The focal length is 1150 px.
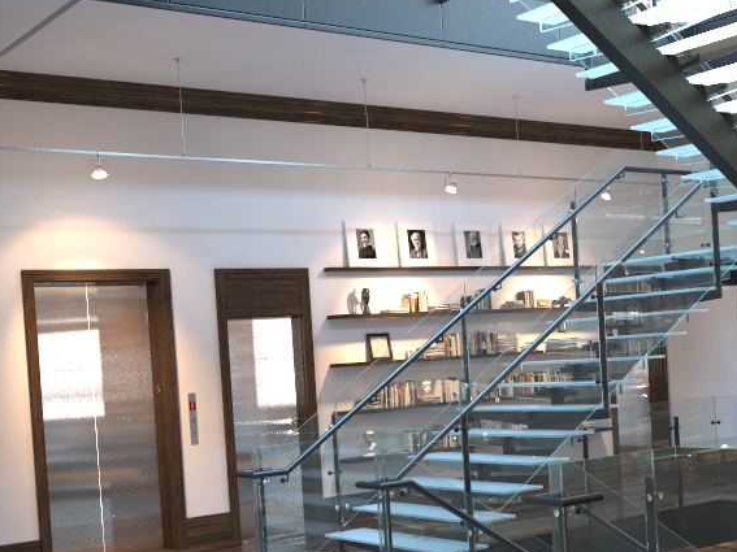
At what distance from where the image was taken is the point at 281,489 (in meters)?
8.78

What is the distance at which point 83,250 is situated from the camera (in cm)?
1052

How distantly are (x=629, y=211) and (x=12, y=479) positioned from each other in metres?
6.38

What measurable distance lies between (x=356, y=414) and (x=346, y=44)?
3172 millimetres

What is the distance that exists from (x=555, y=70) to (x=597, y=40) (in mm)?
3623

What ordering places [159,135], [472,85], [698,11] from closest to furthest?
1. [698,11]
2. [159,135]
3. [472,85]

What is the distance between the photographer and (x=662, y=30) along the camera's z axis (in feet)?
26.5

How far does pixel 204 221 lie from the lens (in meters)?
11.3

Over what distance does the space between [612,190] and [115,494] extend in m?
5.61

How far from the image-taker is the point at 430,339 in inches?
383

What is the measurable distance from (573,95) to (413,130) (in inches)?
69.1

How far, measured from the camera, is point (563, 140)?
14465 mm

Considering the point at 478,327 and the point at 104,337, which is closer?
the point at 478,327

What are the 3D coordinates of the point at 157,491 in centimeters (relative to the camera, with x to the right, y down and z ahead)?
(-205, 210, 1102)

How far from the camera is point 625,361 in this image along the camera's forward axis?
9.06m

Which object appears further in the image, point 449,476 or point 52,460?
point 52,460

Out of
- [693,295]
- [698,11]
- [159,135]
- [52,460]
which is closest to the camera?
[698,11]

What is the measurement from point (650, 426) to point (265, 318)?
13.3 feet

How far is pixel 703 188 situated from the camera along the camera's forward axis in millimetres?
9569

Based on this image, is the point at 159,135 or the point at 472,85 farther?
the point at 472,85

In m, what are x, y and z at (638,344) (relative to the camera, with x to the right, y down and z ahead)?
(2.13, 0.55, 9.17)

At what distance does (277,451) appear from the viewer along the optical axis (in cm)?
880

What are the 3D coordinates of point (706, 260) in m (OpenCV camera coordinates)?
(2.81, -0.12, 9.77)
